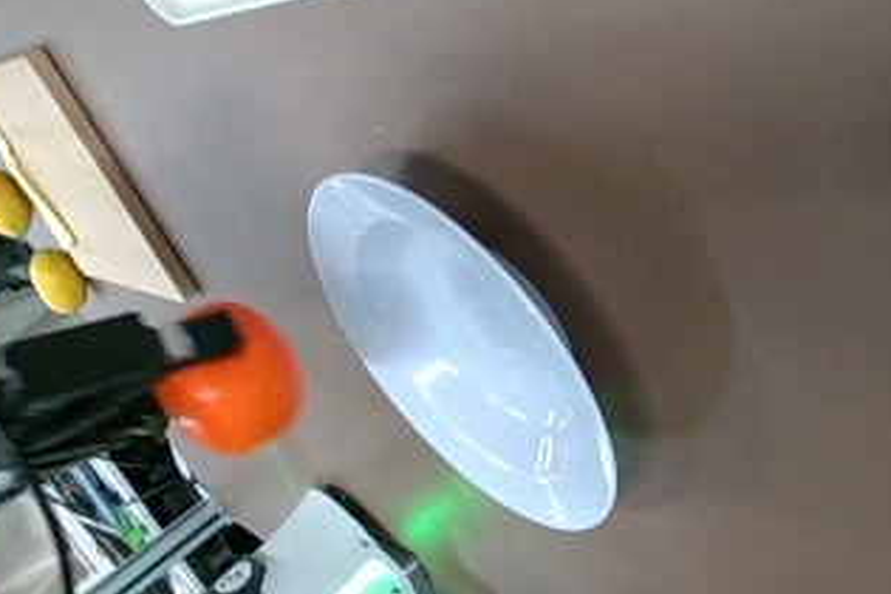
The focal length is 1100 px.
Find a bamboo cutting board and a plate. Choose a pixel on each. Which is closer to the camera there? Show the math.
Bamboo cutting board: at (24, 103), depth ≈ 95.0 cm
Plate: at (451, 332), depth ≈ 60.2 cm
Compare the depths: 60.2 < 95.0
Closer: plate
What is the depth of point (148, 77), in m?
0.73
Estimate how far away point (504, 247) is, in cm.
52.1
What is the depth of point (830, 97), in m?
0.32
